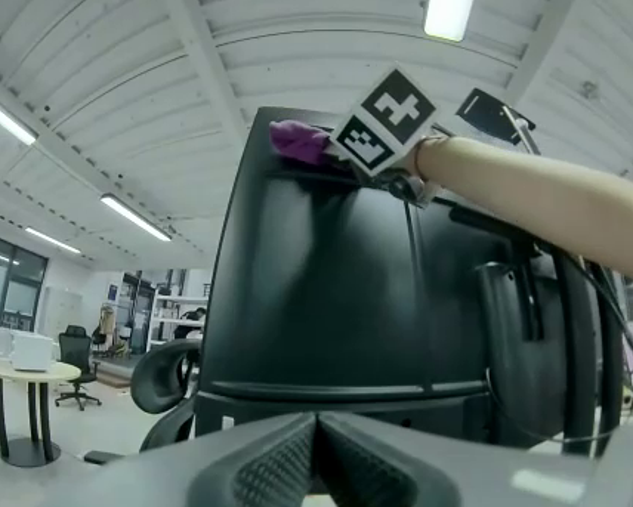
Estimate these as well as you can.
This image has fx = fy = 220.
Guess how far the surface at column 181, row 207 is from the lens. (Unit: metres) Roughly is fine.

The camera is 2.82 m from the surface at column 181, row 207.

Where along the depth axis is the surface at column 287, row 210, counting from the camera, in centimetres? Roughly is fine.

I'd estimate 34 cm.

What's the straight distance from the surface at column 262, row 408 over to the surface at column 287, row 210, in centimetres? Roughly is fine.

27 cm or so.

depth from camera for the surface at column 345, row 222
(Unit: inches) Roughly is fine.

13 in.

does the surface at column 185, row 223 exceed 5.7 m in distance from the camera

No.

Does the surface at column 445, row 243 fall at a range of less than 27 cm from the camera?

No.

